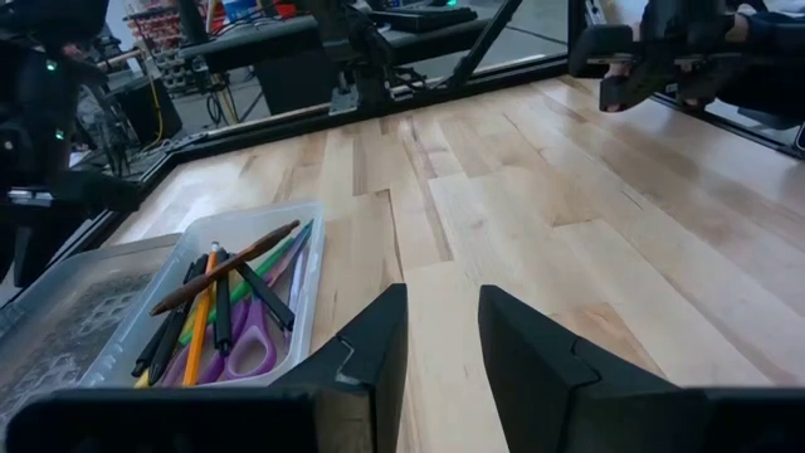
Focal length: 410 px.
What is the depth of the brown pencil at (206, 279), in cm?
34.8
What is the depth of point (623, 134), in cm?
47.8
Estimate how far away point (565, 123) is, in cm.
53.4
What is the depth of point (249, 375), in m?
0.26
